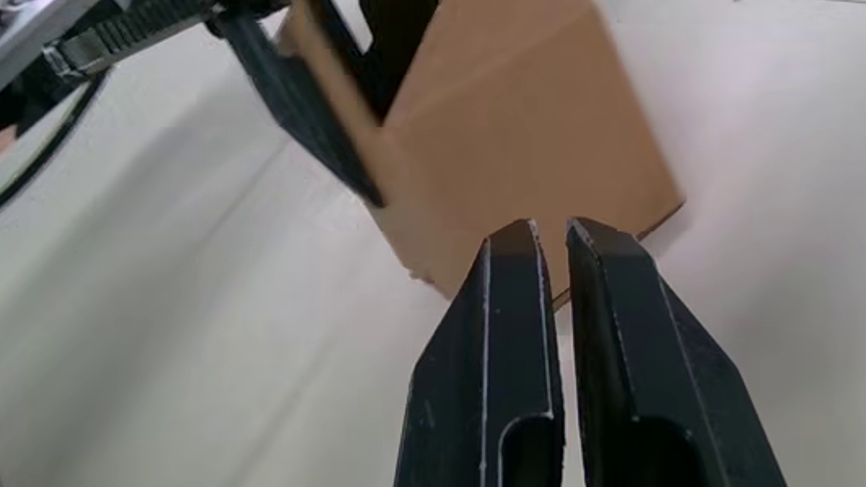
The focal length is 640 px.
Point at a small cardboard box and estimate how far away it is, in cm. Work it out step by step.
Position in the image: (515, 119)
Edge pixels: (361, 154), (603, 26)
Size in the image = sqrt((603 - 361)^2 + (154 - 26)^2) = 274 px
True size: about 7.2 cm
Distance from the camera = focal length * true size / size in the image = 640 * 7.2 / 274 = 16.8 cm
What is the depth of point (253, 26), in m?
0.18
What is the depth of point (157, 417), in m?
0.28
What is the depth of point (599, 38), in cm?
16.7
